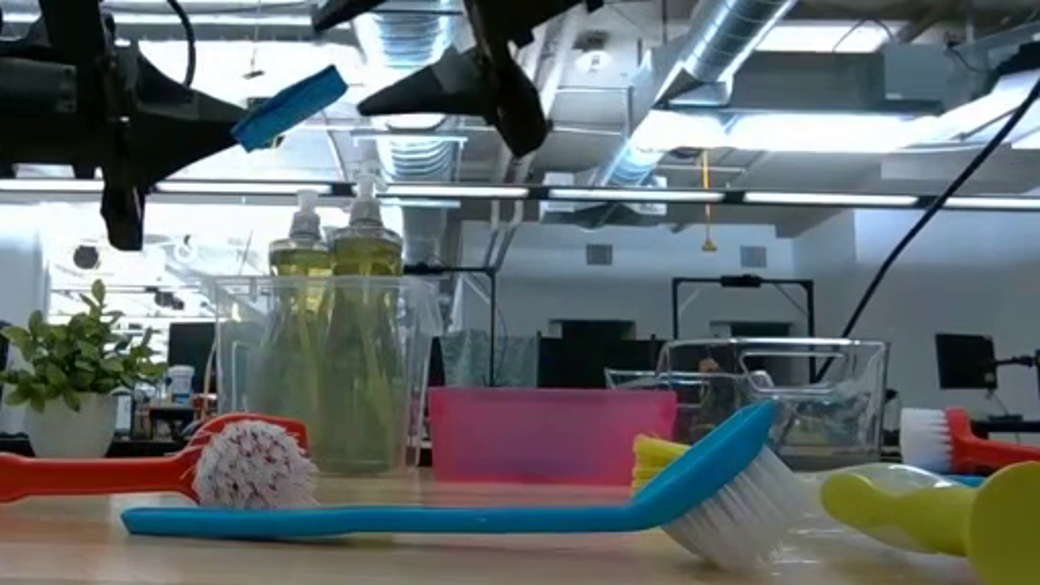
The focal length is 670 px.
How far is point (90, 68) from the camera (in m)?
0.33
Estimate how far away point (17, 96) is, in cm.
35.5
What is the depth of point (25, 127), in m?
0.36
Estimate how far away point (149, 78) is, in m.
0.39
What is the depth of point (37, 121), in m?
0.36
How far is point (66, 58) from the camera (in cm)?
32.7
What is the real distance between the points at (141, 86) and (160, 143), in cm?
3.2
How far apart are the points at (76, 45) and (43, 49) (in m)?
0.07
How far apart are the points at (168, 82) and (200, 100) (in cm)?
2.0
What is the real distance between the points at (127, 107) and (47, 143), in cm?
5.3
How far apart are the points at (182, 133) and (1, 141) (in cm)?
9.4
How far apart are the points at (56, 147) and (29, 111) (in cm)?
2.2
